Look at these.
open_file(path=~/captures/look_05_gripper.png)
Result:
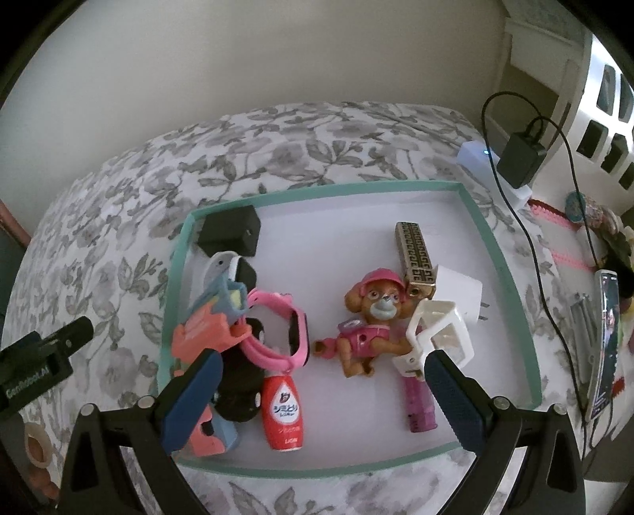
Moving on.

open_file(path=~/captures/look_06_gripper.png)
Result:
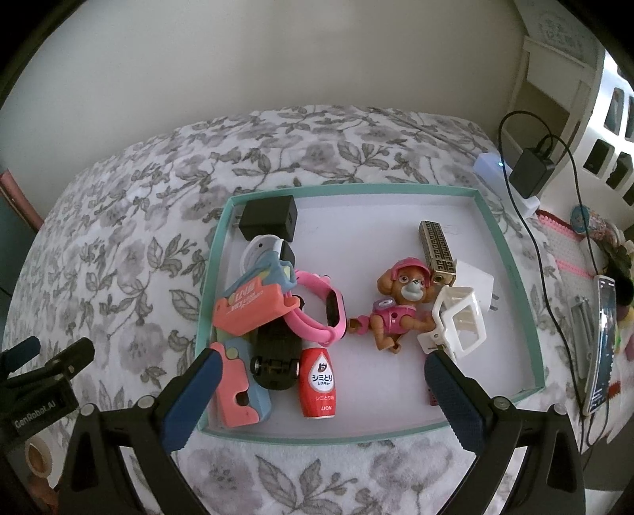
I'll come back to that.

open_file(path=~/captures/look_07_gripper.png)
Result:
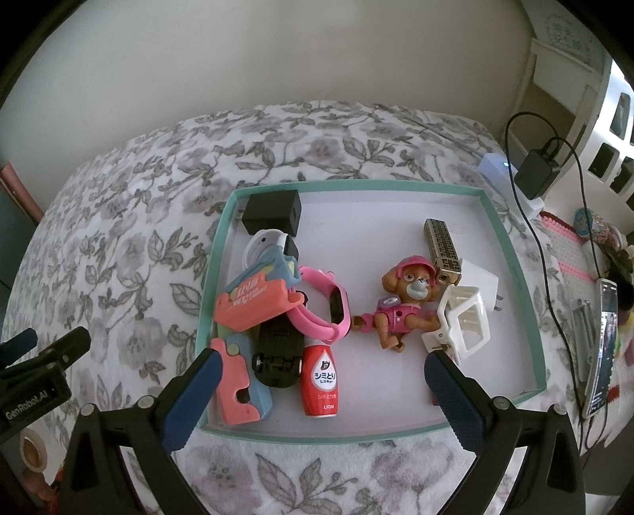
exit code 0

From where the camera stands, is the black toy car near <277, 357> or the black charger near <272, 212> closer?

black toy car

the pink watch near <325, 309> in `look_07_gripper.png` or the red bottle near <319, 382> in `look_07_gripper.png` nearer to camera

red bottle

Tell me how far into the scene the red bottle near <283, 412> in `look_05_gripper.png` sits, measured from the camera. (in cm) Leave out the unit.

14.1

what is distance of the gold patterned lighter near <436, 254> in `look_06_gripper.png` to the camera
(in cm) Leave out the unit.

19.1

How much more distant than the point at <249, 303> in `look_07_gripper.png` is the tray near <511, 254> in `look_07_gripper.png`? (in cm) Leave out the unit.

4.0

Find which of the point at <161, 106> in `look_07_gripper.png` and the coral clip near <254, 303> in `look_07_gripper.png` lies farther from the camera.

point at <161, 106> in `look_07_gripper.png`

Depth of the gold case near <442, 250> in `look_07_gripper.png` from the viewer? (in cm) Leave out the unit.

18.9

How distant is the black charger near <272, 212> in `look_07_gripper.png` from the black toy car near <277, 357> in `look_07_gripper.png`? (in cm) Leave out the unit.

13.1

